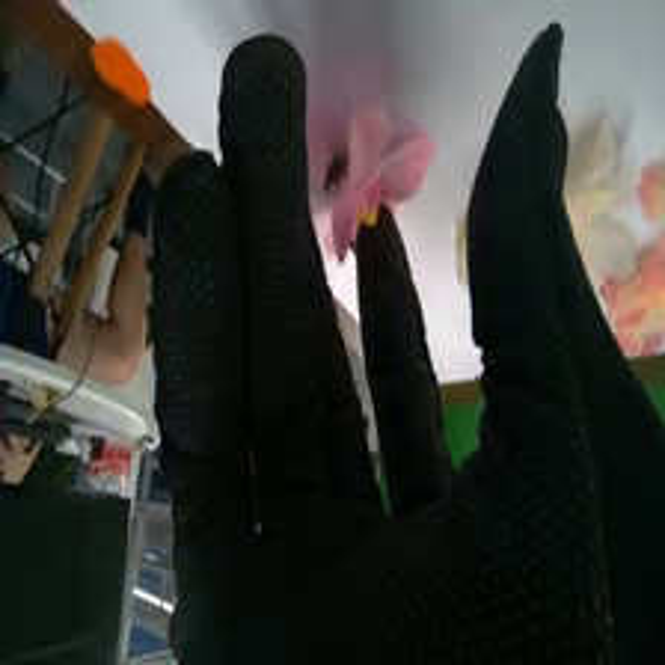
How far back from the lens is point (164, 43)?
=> approx. 12.5cm
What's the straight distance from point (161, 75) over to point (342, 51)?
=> approx. 7.4cm
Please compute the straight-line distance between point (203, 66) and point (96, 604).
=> approx. 77.6cm
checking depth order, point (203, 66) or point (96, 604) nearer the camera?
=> point (203, 66)
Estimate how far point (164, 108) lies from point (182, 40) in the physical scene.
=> approx. 2.7cm
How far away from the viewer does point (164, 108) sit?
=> approx. 14.4cm
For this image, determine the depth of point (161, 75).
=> approx. 13.4cm
